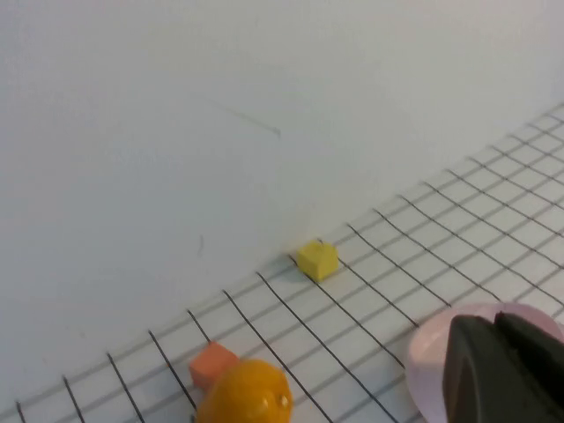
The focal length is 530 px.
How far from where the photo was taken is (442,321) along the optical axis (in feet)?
1.902

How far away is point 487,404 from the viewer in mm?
79

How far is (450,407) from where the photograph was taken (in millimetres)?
111

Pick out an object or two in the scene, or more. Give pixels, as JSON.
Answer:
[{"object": "plate", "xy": [427, 353]}]

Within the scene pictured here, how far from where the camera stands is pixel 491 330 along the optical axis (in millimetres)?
102

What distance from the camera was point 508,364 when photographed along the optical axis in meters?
0.090

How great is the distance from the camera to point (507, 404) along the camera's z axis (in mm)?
78
